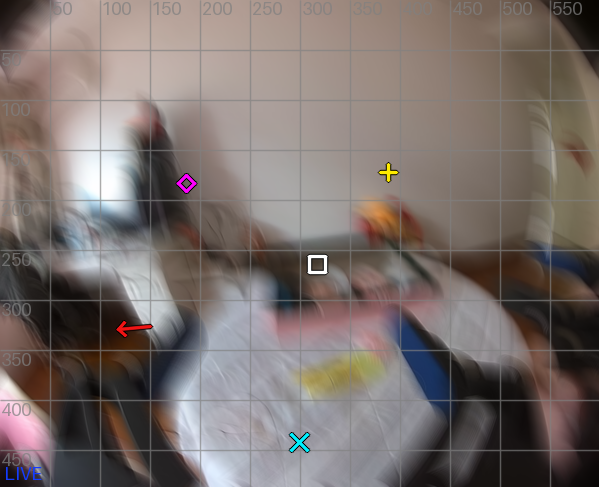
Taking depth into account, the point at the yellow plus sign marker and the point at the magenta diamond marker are 1325 mm apart.
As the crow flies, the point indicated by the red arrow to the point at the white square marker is 1808 mm.
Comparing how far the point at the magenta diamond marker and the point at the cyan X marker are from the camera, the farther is the point at the magenta diamond marker.
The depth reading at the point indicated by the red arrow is 1379 mm.
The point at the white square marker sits 550 mm from the camera.
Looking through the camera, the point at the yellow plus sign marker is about 1395 mm away.
